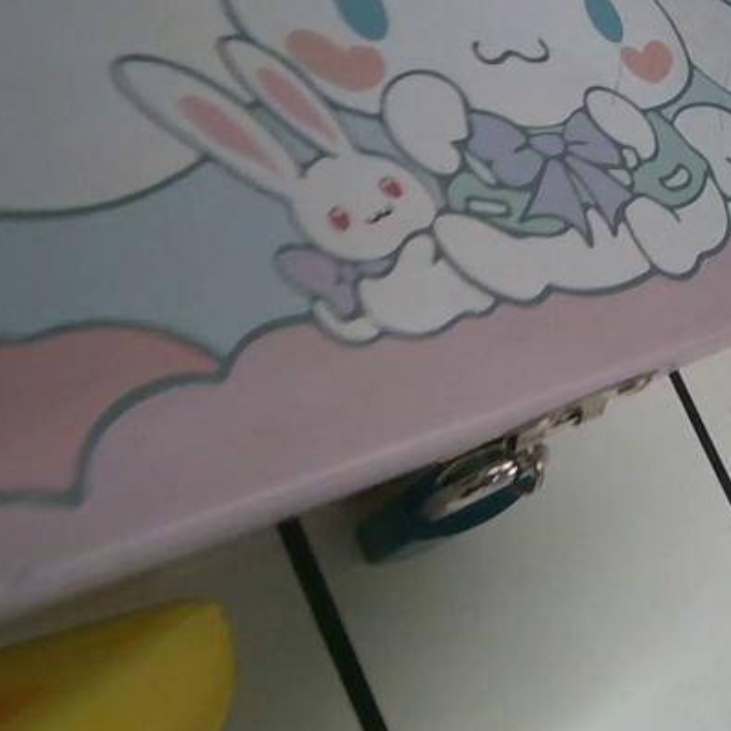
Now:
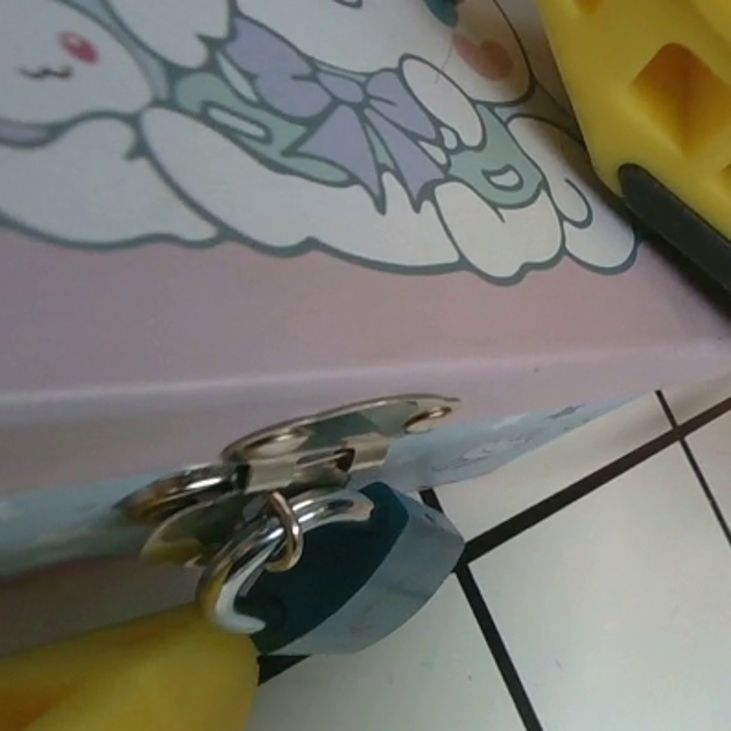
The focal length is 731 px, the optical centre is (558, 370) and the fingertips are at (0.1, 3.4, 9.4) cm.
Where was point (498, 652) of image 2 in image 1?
[686, 403]
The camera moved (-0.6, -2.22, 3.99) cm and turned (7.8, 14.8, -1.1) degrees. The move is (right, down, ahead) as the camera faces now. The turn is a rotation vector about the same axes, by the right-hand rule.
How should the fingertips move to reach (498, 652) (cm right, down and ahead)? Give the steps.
In image 1: (686, 403)
Lens distortion: small
Without the rotation = (686, 403) rotated by (-7.8, -14.8, 1.1) degrees = (494, 504)
Disparity in y = 504 - 652 = -148 px
Pixels from centre = 504 - 370 = 134 px
Depth = (focal length * move down - pixels from centre * move ahead) / disparity = (731 * (-2.22) - 134 * 3.99) / (-148) = (-1622.82 - 534.66) / (-148) = -2157.48 / (-148) = 14.6 cm
Right of the camera = (x - centre x) * depth / focal length = (498 - 558) * 14.6 / 731 = -1.2 cm
Down from the camera = (y - centre y) * depth / focal length = (652 - 370) * 14.6 / 731 = 5.6 cm
Offset = (right, down, depth) - fingertips = (-1.2, 5.6, 14.6) - (0.1, 3.4, 9.4) = (-1.3, 2.2, 5.2) cm
If I closed now, would that point be between the fingertips? no
